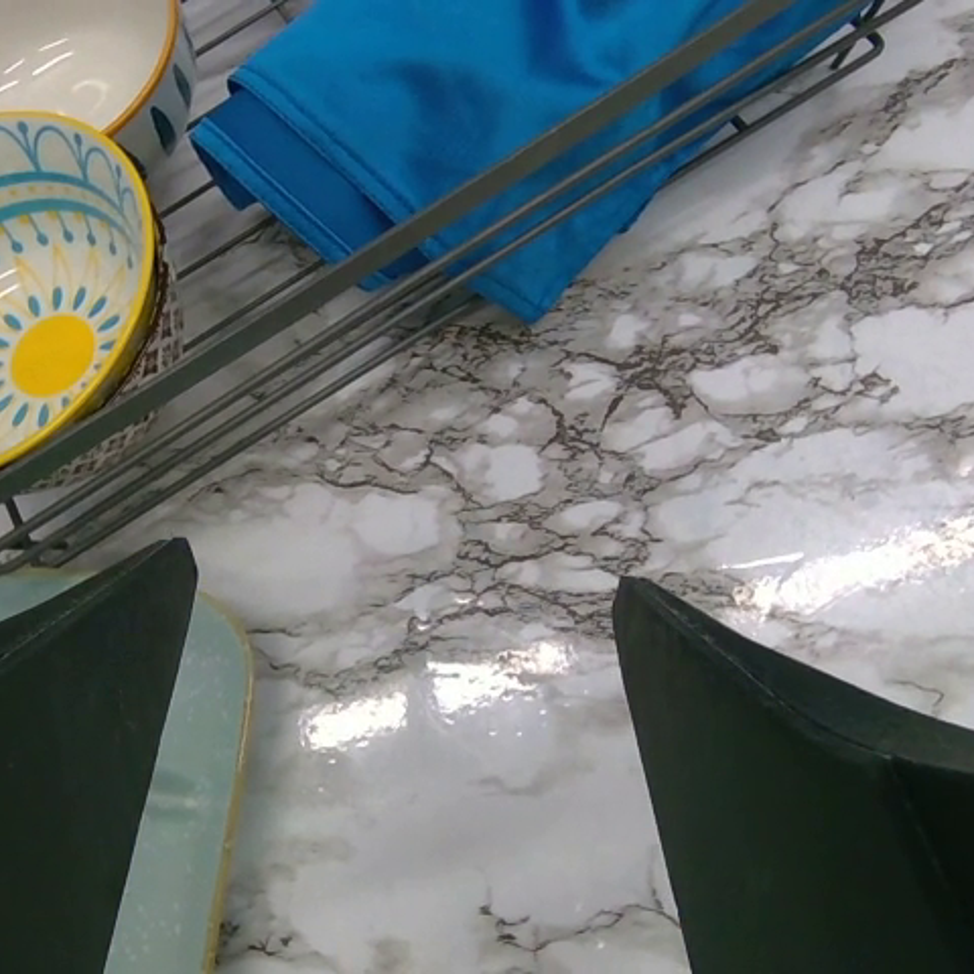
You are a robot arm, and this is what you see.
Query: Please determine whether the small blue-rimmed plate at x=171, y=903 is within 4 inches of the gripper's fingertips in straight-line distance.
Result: Nope
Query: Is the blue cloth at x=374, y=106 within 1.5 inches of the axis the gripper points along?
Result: Yep
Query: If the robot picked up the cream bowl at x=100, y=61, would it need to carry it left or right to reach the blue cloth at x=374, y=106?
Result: Right
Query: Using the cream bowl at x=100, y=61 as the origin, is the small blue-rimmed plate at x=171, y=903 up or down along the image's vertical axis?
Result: Down
